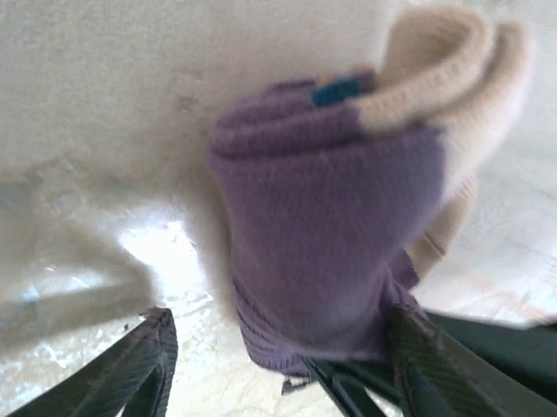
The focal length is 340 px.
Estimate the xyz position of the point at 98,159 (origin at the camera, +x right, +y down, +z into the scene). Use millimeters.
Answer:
(-41, -11, 79)

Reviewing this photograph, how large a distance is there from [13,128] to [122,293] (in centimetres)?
5.0

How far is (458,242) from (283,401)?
0.442ft

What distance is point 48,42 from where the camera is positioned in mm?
66

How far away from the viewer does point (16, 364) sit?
87 millimetres

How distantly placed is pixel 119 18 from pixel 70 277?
0.206ft

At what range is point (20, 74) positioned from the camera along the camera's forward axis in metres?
0.07

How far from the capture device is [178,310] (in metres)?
0.11

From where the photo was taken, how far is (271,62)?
0.305ft

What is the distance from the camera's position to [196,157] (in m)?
0.09

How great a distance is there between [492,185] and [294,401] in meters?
0.16

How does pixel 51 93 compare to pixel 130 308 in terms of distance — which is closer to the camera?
pixel 51 93

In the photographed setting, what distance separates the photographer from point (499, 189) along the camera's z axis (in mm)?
205

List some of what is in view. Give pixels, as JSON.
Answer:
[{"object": "socks", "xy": [331, 217]}]

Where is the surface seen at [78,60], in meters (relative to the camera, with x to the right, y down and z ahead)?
(-0.041, -0.030, 0.070)

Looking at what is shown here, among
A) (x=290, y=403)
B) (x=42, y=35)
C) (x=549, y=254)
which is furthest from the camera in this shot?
(x=549, y=254)

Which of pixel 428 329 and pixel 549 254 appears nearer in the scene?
pixel 428 329

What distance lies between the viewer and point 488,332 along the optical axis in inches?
4.15
